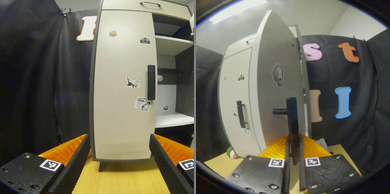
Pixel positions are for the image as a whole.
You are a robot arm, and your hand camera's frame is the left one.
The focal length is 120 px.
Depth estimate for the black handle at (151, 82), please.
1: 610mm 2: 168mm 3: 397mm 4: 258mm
3
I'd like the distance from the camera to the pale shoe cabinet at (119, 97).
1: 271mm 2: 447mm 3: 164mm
2
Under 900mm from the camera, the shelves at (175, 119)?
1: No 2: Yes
2
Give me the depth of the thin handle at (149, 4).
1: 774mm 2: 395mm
2
